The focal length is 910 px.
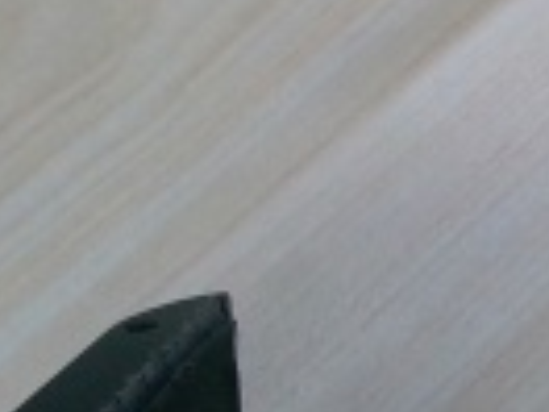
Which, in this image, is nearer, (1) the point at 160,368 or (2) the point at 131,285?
(1) the point at 160,368

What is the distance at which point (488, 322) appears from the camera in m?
0.13

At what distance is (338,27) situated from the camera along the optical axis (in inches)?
6.52

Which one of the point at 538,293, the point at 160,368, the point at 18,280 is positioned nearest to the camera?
the point at 160,368

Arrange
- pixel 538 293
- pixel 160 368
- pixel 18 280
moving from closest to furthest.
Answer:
pixel 160 368 < pixel 538 293 < pixel 18 280

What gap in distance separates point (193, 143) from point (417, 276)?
0.04m

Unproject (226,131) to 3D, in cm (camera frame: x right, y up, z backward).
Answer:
(-0.7, 1.2, -16.0)

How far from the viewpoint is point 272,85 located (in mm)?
163

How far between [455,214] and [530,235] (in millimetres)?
13

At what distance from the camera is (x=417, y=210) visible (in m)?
0.14

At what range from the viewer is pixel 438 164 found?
0.486 feet

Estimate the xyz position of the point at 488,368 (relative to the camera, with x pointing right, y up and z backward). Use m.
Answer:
(0.031, -0.024, -0.130)

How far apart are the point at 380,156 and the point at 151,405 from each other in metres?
0.08

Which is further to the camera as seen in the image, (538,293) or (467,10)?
(467,10)

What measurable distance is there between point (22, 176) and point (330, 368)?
2.46 inches

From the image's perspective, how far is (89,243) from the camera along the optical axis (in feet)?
0.51

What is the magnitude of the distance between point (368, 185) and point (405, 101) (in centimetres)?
1.7

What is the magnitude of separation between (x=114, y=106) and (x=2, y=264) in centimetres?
3.2

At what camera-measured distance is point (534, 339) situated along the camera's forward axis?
131mm

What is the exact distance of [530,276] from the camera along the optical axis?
136mm

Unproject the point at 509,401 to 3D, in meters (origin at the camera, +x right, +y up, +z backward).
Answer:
(0.034, -0.029, -0.127)

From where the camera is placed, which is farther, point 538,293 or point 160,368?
point 538,293

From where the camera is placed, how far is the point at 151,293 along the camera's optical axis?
149 millimetres
